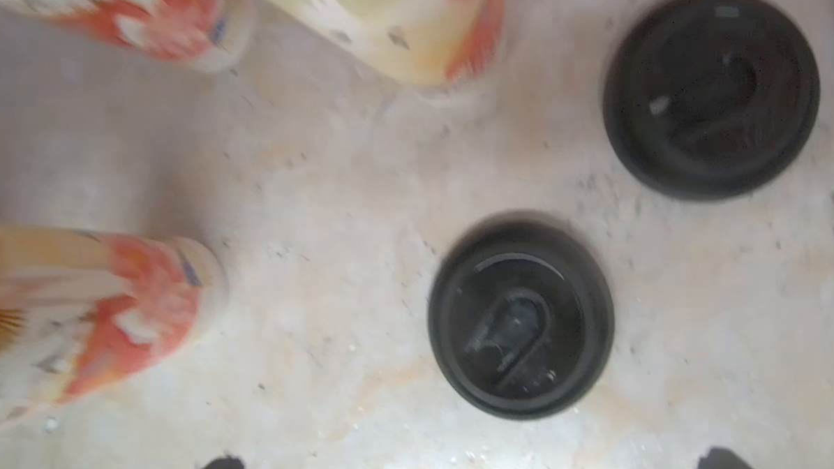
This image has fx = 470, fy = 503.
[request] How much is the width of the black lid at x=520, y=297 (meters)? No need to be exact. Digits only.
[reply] 0.09
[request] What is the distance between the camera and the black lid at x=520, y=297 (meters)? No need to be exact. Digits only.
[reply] 0.22
